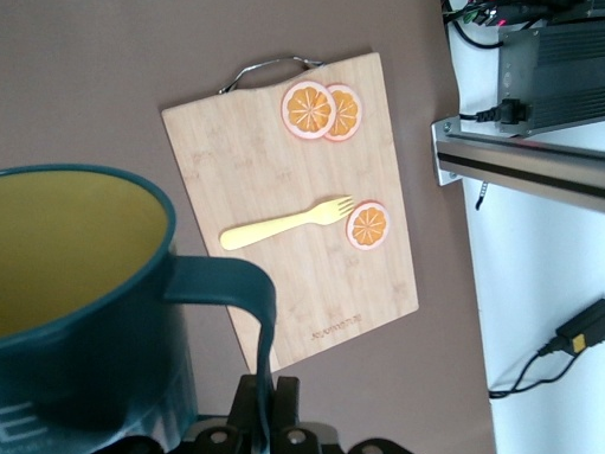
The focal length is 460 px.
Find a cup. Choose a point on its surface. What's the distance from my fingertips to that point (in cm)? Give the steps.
Where the fingertips would meet: at (268, 420), depth ≈ 16.4 cm
Cup: at (52, 282), depth ≈ 16.0 cm
Ahead = object depth − fingertip depth = 16.0 − 16.4 = -0.4 cm
Right of the fingertips ≈ -7.5 cm
Down from the fingertips ≈ -5.0 cm
Straight-line distance = √(ahead² + right² + down²) = √((-0.4)² + (-7.5)² + (-5.0)²) = 9.0 cm
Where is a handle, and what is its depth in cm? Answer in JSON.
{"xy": [297, 58], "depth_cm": 47.0}
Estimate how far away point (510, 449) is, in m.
0.82
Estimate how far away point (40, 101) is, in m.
0.41
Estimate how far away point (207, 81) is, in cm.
45.4
